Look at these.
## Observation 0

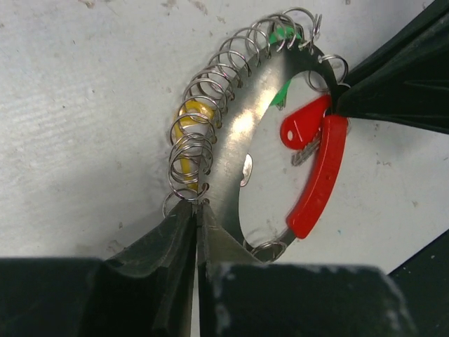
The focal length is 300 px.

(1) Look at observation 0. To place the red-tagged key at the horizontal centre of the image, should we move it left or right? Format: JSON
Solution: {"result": "left"}
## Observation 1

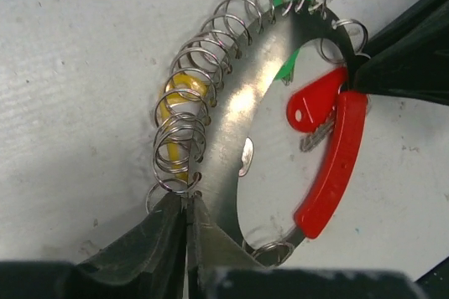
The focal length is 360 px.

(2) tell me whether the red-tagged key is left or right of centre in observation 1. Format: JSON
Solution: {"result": "right"}
